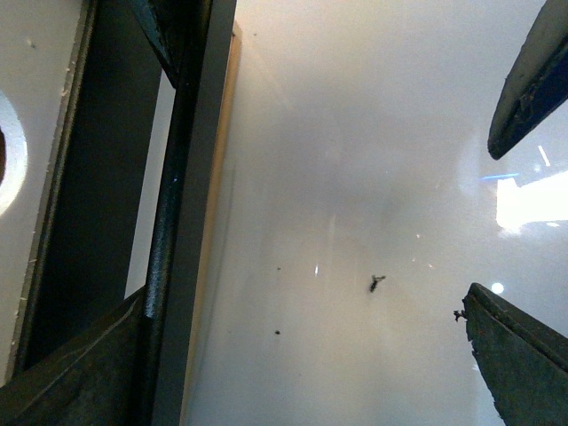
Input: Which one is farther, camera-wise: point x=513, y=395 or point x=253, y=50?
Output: point x=253, y=50
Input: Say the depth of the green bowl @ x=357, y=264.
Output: not in view
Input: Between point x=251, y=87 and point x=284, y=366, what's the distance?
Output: about 21.6 cm
